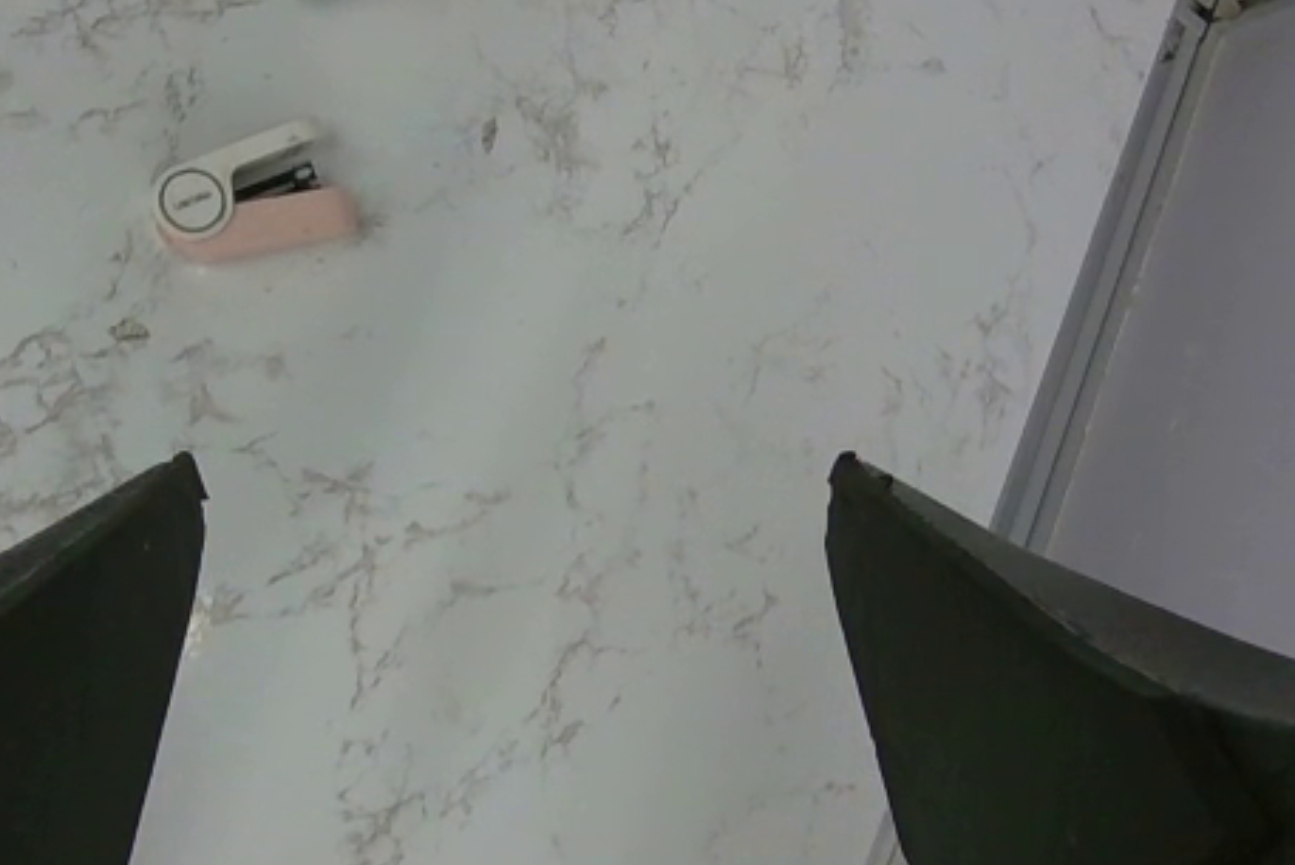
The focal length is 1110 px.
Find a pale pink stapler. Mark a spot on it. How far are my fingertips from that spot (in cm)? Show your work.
Where the fingertips would meet: at (510, 492), depth: about 14.9 cm
Pale pink stapler: at (242, 199), depth: about 37.3 cm
Ahead = object depth - fingertip depth = 37.3 - 14.9 = 22.4 cm
Right of the fingertips: about -9.3 cm
Down from the fingertips: about -6.7 cm
Distance = sqrt(ahead^2 + right^2 + down^2) = sqrt(22.4^2 + (-9.3)^2 + (-6.7)^2) = 25.2 cm
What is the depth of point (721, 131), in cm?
46.1
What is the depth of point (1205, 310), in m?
0.54
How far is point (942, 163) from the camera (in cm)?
49.9
